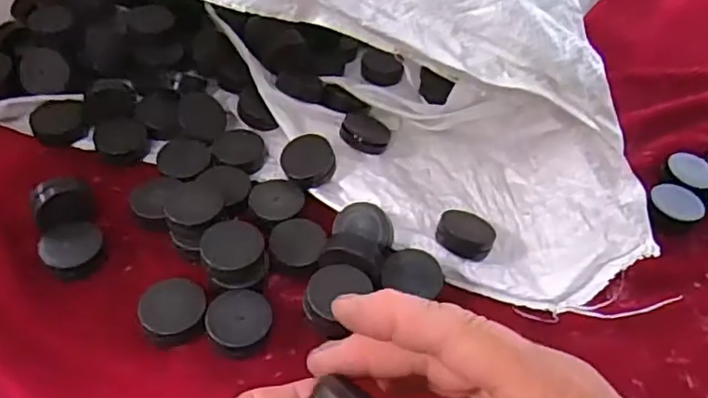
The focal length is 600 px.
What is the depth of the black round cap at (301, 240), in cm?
33.5
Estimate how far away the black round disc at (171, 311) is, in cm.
30.7
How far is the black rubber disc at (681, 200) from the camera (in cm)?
38.8
